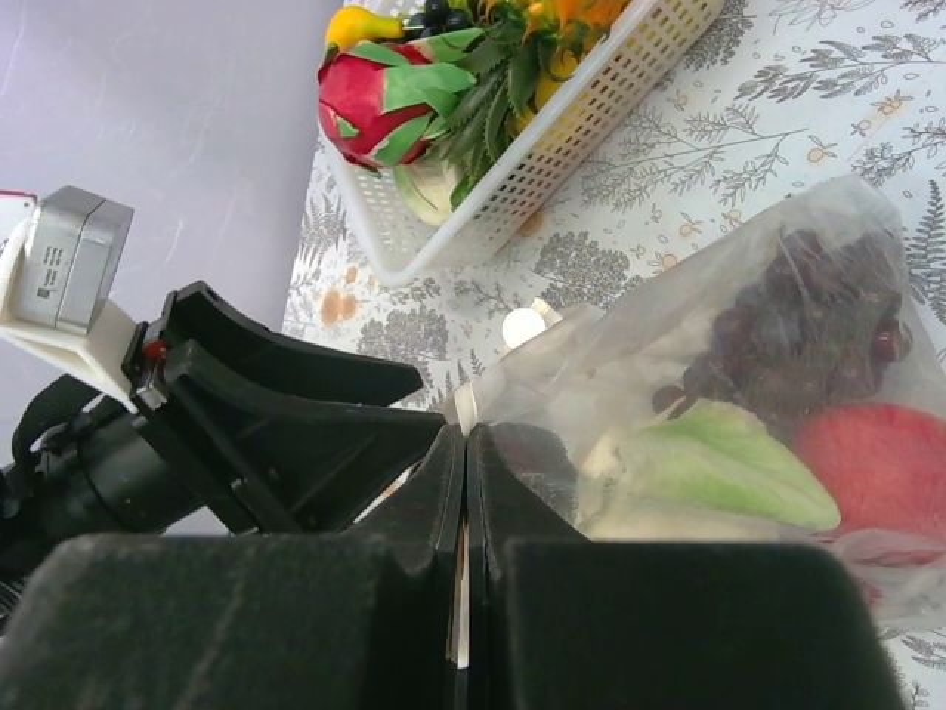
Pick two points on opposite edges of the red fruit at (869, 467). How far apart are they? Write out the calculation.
True size: about 6.3 cm
Endpoints: (869, 404), (869, 527)
Size in pixels = 527 - 404 = 123 px
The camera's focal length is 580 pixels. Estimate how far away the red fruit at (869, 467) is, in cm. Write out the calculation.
Depth = focal length * true size / size in pixels = 580 * 6.3 / 123 = 29.7 cm
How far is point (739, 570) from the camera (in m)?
0.03
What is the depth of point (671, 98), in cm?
42.4
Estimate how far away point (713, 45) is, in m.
0.41
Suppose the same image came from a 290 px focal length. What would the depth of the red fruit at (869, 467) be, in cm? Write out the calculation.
Depth = focal length * true size / size in pixels = 290 * 6.3 / 123 = 14.9 cm
